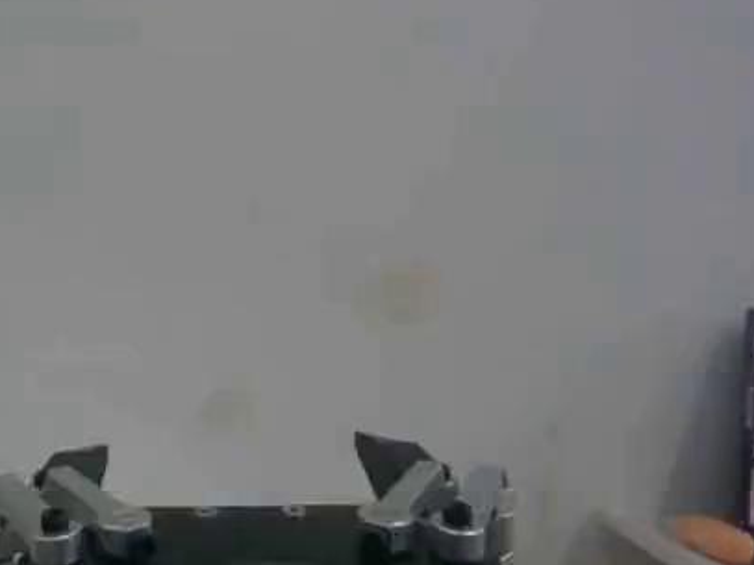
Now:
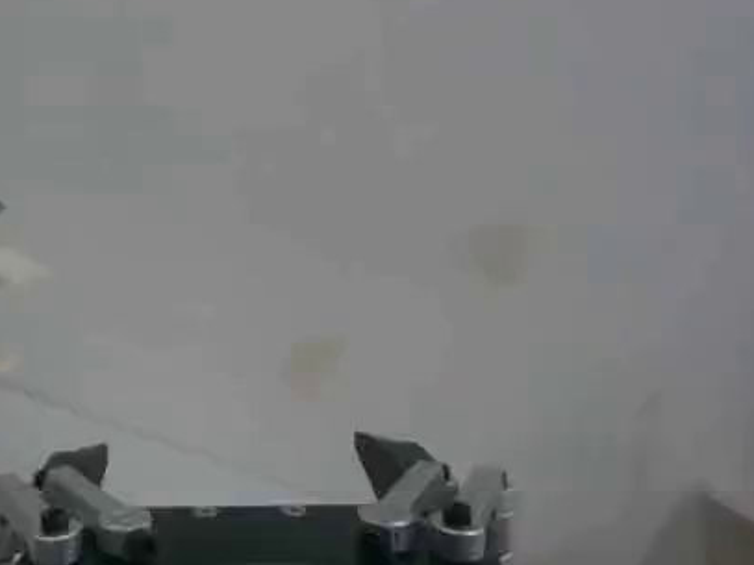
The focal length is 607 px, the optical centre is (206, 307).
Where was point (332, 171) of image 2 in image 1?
[238, 220]
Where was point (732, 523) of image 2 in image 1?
[625, 546]
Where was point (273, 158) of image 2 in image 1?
[180, 208]
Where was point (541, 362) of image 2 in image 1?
[445, 399]
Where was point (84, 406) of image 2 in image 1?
[1, 459]
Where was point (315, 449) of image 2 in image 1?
[234, 493]
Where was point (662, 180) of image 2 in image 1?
[545, 224]
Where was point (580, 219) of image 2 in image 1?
[473, 262]
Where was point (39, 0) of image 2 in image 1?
out of view
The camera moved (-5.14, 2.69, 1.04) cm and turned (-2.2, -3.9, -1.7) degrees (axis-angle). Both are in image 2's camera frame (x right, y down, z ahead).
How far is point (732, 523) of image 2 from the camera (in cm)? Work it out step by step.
Same point in image 1: (625, 546)
Lens distortion: too large to triangulate
Depth by eye ~ 60.5 cm
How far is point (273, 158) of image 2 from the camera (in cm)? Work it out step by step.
Same point in image 1: (180, 208)
Lens distortion: small
With the camera's turn undone = (180, 208) rotated by (2.2, 3.9, 1.7) degrees = (225, 184)
Parallax in x = 225 - 273 = -48 px
Pixels from centre = 225 - 206 = 19 px
Depth = (focal length * move right - pixels from centre * move ahead) / parallax = (607 * (-5.14) - 19 * 1.04) / (-48) = (-3119.98 - 19.76) / (-48) = -3139.74 / (-48) = 65.4 cm
